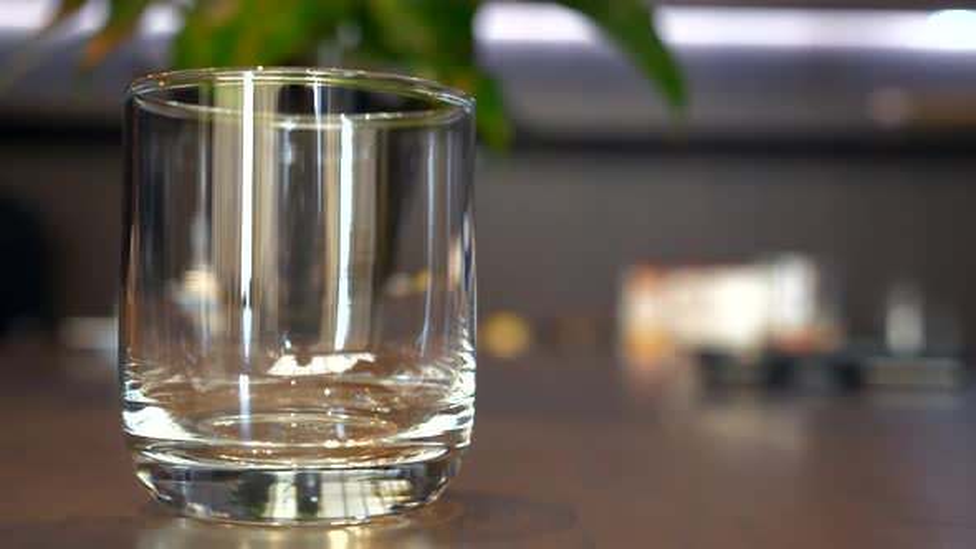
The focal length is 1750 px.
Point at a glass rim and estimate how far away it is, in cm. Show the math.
Position in the image: (334, 76)
Edges: (129, 90), (473, 103)
Apparent span = sqrt((473 - 129)**2 + (103 - 90)**2) = 344 px
Actual span ~ 7.7 cm
Depth = focal length * actual span / apparent span = 1750 * 7.7 / 344 = 39.2 cm
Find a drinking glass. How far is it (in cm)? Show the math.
Position in the image: (298, 293)
Edges: (295, 68), (298, 521)
Apparent span = sqrt((298 - 295)**2 + (521 - 68)**2) = 453 px
Actual span ~ 9.9 cm
Depth = focal length * actual span / apparent span = 1750 * 9.9 / 453 = 38.2 cm
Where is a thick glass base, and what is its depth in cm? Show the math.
Position in the image: (296, 490)
Edges: (151, 490), (445, 483)
Apparent span = sqrt((445 - 151)**2 + (490 - 483)**2) = 294 px
Actual span ~ 6.2 cm
Depth = focal length * actual span / apparent span = 1750 * 6.2 / 294 = 36.9 cm
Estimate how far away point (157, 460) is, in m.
0.38
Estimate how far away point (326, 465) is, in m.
0.36
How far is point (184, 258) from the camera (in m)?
0.39
